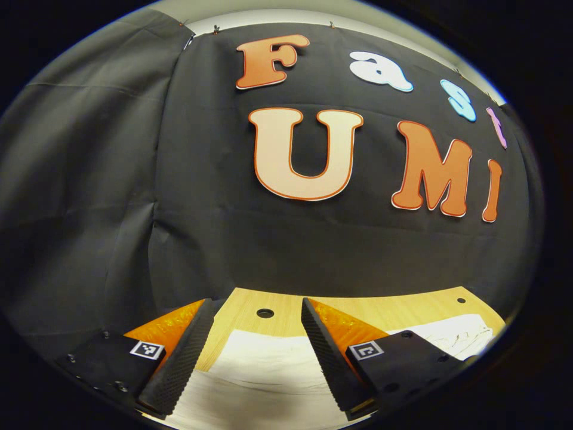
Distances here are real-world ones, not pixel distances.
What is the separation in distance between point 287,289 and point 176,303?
0.434 metres

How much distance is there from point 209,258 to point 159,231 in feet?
0.700

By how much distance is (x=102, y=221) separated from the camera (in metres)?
0.350

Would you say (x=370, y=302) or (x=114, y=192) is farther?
(x=370, y=302)

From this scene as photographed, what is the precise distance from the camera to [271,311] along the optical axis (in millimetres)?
517

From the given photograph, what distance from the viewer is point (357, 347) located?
0.070 metres

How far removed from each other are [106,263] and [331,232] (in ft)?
2.365

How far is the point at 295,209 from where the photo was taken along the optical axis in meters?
0.619

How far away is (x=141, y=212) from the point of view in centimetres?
47.6

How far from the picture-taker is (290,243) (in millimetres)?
644

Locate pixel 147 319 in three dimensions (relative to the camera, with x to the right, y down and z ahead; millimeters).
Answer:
(-476, 430, 448)

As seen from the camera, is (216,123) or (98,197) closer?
(98,197)

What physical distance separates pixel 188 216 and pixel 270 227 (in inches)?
11.00

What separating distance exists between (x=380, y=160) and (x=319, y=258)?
428 millimetres

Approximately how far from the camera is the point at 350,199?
0.589 metres

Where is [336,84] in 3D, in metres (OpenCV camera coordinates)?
(0.203, -0.520, 0.513)

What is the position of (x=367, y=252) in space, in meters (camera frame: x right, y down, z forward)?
(0.290, 0.147, 0.619)

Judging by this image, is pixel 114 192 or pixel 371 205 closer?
pixel 114 192

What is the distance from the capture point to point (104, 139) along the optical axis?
313 mm

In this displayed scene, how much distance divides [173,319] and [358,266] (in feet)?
2.131

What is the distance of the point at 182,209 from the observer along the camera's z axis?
558 millimetres
